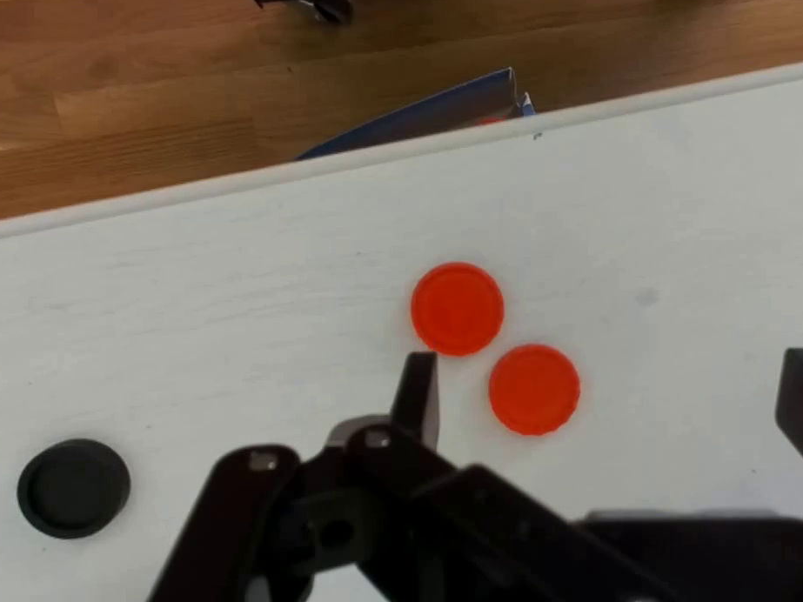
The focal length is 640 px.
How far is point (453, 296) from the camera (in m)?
0.21
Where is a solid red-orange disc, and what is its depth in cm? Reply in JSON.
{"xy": [533, 378], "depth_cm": 21.8}
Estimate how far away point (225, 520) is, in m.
0.09
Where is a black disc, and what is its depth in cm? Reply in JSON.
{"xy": [73, 485], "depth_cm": 20.6}
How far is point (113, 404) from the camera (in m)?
0.21
